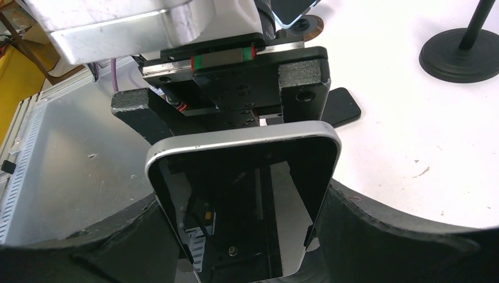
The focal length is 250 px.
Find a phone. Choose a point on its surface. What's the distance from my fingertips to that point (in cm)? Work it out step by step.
Where the fingertips would meet: pixel (247, 174), depth ≈ 14.9 cm
Phone: pixel (239, 180), depth ≈ 10.0 cm
Ahead = object depth − fingertip depth = 10.0 − 14.9 = -4.9 cm
Right of the fingertips ≈ -0.3 cm
Down from the fingertips ≈ -0.4 cm
Total distance = √(ahead² + right² + down²) = √((-4.9)² + (-0.3)² + (-0.4)²) = 4.9 cm
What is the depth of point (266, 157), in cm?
9.2
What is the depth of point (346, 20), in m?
0.553
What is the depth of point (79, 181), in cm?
52.4
